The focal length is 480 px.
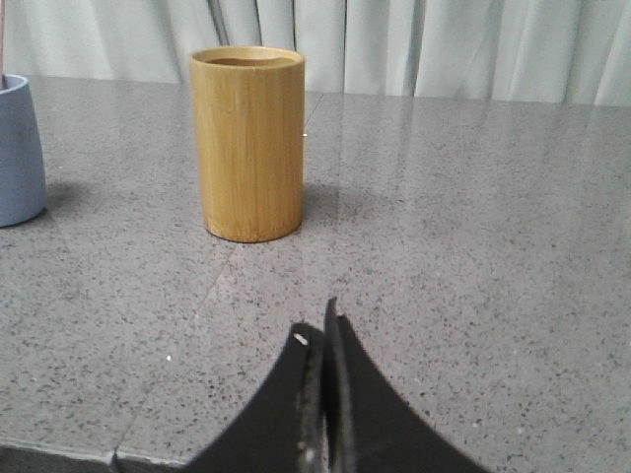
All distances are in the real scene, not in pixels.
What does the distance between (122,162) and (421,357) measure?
37.8 centimetres

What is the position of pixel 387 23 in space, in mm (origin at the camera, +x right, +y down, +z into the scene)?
(109, -292, 705)

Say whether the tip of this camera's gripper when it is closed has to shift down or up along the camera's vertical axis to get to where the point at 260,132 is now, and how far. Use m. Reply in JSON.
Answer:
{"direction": "up", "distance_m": 0.094}

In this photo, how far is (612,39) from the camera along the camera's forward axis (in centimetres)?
66.0

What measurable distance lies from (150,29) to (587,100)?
0.662 m

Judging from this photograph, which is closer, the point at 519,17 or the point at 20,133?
the point at 20,133

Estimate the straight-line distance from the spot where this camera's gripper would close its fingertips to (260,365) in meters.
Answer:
0.154

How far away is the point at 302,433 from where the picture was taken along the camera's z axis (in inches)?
2.77

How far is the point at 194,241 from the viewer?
1.218 ft

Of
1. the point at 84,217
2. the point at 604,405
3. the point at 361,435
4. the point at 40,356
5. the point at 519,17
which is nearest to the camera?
the point at 361,435

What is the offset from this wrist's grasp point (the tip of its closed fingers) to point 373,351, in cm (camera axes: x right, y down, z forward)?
(3.1, 3.8, 15.5)

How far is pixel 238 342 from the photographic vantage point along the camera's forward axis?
27.6 centimetres

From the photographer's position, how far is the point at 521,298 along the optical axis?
31.3 cm

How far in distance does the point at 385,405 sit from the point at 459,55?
71.2 cm

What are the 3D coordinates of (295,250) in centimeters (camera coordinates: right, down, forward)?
(-1.3, 1.9, 36.1)

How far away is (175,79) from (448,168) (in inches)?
19.77

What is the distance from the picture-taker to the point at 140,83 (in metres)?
0.798

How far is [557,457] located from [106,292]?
26.7 cm

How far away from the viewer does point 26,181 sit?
1.250 feet

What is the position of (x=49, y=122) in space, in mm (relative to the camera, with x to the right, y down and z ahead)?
(-332, -130, 620)

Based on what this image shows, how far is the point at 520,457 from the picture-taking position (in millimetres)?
215

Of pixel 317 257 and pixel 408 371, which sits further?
pixel 317 257

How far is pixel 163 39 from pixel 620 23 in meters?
0.652

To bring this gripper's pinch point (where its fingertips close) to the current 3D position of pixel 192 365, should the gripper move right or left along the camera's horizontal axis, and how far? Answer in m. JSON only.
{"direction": "left", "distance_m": 0.067}

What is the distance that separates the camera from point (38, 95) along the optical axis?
72.8 cm

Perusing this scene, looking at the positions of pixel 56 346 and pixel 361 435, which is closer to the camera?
pixel 361 435

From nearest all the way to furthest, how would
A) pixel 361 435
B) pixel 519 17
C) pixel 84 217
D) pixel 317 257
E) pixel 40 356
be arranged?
pixel 361 435 → pixel 40 356 → pixel 317 257 → pixel 84 217 → pixel 519 17
